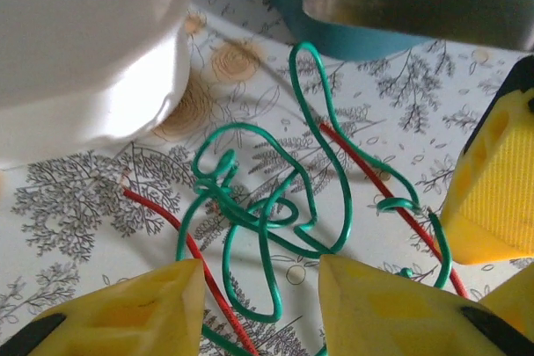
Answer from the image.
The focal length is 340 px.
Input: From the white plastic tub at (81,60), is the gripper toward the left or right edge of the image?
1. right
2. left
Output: 1
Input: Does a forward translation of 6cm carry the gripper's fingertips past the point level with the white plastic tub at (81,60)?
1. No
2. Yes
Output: 1
